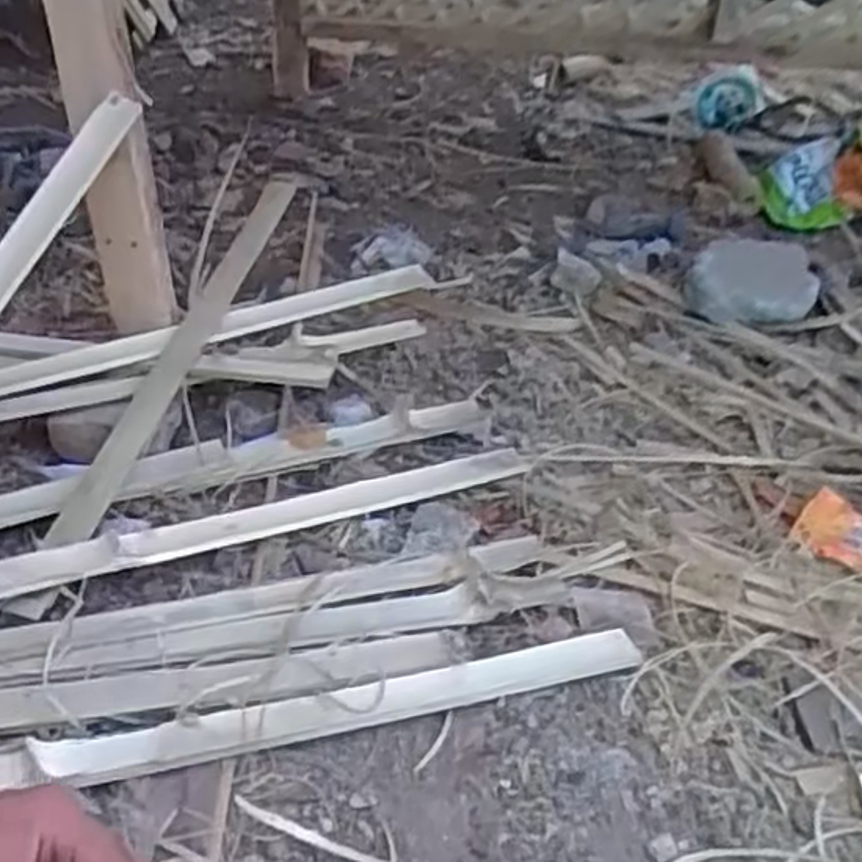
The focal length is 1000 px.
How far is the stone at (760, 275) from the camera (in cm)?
105.2
